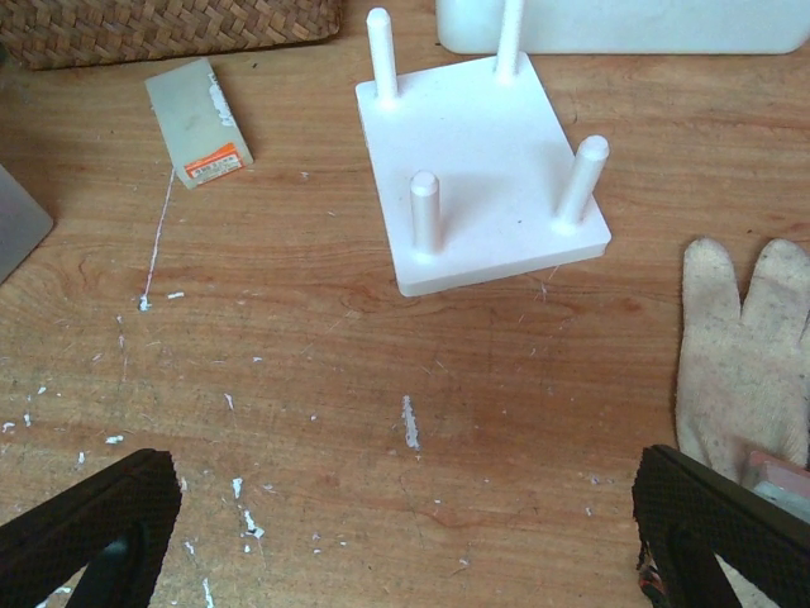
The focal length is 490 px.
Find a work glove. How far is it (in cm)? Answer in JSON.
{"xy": [747, 355], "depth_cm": 24.4}
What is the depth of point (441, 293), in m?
0.28
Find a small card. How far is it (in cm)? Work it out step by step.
Location: (200, 120)
Opposite edges: (163, 136), (229, 108)
Size in the image = sqrt((229 - 163)**2 + (136 - 108)**2) = 72 px
Physical size ~ 4.8 cm
Distance from the camera = focal length * physical size / size in the image = 490 * 4.8 / 72 = 32.7 cm
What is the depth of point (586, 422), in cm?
24.3
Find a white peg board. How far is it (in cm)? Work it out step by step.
Location: (473, 177)
Opposite edges: (371, 158), (555, 117)
Size in the image = sqrt((555 - 371)**2 + (158 - 117)**2) = 189 px
Physical size ~ 11.9 cm
Distance from the camera = focal length * physical size / size in the image = 490 * 11.9 / 189 = 30.9 cm
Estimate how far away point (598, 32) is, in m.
0.33
